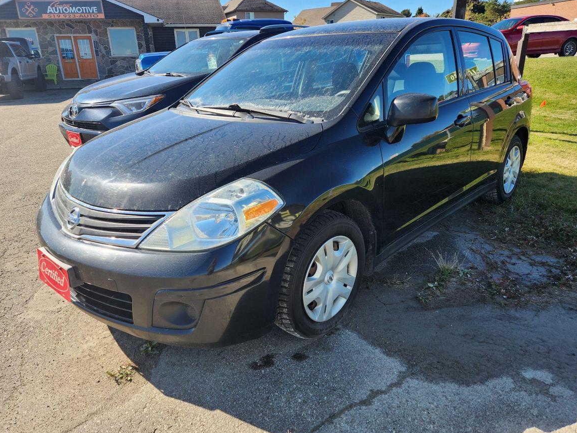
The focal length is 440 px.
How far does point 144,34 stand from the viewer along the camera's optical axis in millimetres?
24150

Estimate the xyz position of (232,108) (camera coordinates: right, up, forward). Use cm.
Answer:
(-38, 73, 294)

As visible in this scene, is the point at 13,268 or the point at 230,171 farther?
the point at 13,268

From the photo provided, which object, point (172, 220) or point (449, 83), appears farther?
point (449, 83)

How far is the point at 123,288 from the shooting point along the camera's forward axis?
6.59 feet

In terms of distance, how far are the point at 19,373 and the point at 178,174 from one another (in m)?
1.40

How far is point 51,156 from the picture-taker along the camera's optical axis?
266 inches

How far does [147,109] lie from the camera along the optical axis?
5437 mm

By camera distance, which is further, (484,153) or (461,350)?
(484,153)

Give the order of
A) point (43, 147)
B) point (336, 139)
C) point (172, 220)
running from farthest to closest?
point (43, 147) → point (336, 139) → point (172, 220)

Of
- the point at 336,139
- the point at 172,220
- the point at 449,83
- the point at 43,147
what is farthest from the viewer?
the point at 43,147

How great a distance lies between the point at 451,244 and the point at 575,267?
3.00 feet

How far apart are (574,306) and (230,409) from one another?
2.33 m

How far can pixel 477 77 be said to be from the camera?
3.72 metres

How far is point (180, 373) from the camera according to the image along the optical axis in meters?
2.36

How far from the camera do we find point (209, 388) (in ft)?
7.39

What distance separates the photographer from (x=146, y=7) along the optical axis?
3142 cm

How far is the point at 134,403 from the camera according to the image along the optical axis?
217 cm

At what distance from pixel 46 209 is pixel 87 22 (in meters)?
24.6

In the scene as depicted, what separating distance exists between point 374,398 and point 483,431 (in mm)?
487

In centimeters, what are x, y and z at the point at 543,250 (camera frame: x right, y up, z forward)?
(212, -28, 366)

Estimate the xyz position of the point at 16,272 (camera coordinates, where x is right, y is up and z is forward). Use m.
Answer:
(-2.11, -0.43, 3.39)

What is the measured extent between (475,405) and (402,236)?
1.24m
